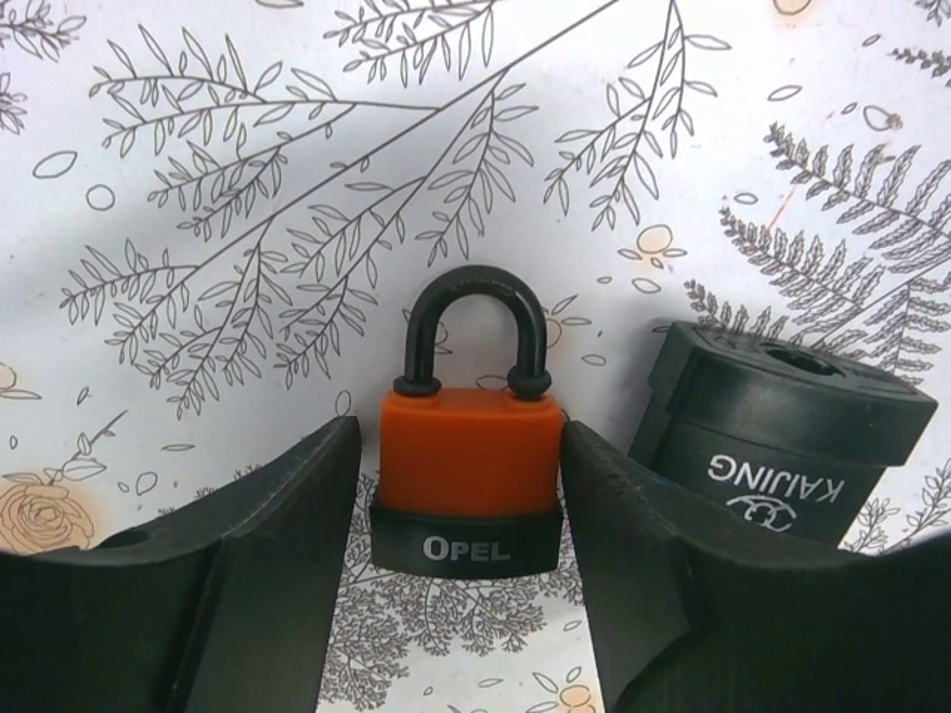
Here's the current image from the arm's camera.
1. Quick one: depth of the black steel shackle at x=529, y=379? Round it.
Roughly 5 inches
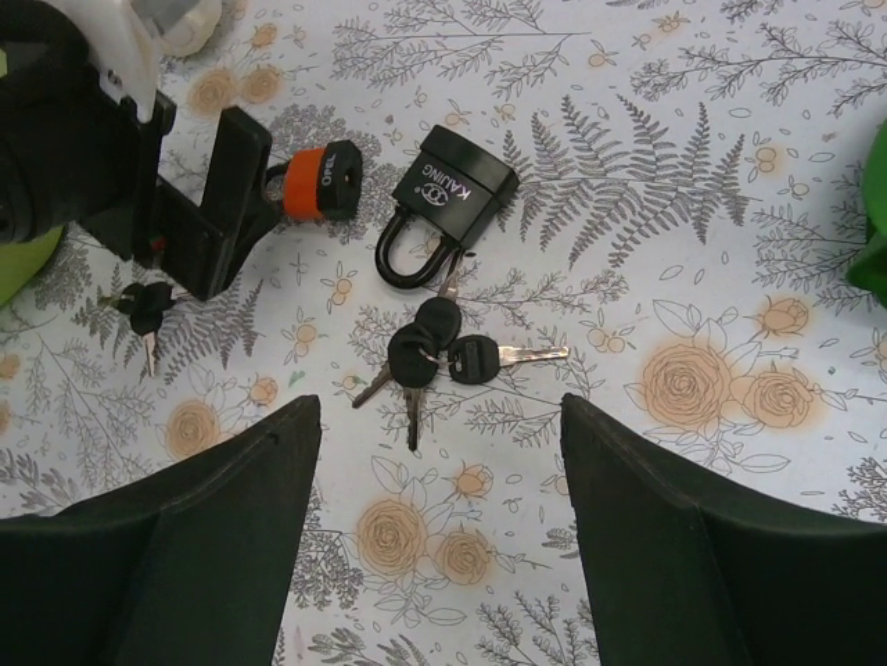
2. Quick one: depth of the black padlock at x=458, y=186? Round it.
Roughly 11 inches
